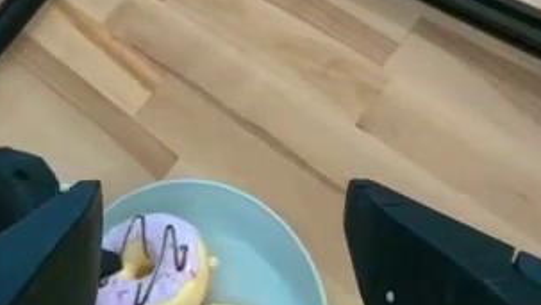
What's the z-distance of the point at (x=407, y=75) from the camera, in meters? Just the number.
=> 0.397
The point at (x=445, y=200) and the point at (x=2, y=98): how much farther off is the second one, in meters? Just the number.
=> 0.097
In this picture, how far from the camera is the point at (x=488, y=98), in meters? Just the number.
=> 0.382
